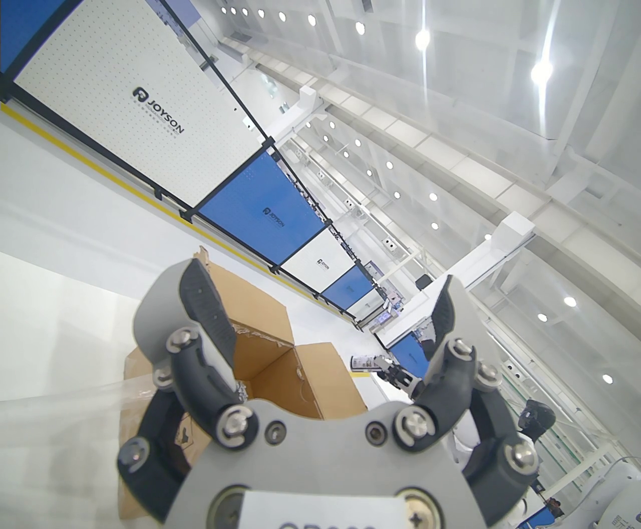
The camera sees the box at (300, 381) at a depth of 54 centimetres.
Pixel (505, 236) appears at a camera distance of 725 centimetres.
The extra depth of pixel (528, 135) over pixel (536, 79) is 112 centimetres.
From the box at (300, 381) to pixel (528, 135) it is 986 centimetres.
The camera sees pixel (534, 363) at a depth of 855 centimetres.
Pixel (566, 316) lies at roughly 793 centimetres from the camera.
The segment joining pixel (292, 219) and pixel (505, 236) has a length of 722 centimetres.
